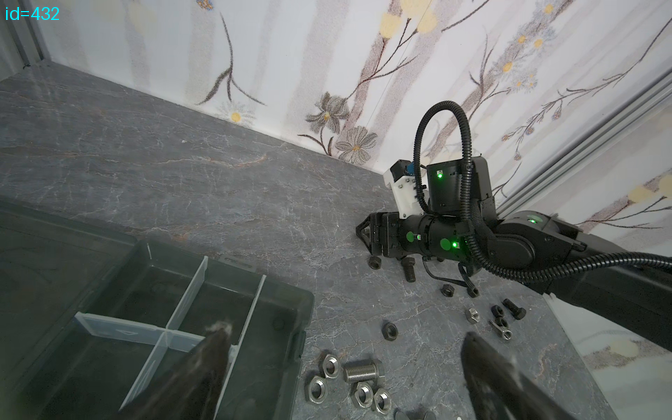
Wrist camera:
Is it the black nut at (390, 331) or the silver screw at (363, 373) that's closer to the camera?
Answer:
The silver screw
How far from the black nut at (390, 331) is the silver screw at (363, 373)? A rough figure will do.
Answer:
0.08 m
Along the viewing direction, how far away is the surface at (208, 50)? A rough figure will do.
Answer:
0.43 m
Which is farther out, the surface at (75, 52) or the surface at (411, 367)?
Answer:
The surface at (75, 52)
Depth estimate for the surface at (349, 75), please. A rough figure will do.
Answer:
0.49 m
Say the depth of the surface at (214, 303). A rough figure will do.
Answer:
0.28 m
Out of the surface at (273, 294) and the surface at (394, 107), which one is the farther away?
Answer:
The surface at (394, 107)
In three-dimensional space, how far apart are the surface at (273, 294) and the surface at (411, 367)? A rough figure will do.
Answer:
0.23 m
